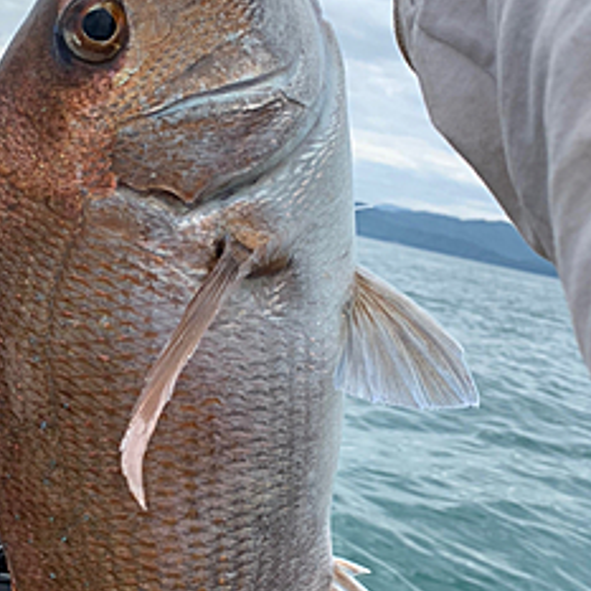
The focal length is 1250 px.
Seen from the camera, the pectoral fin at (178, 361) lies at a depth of 39.8 centimeters.
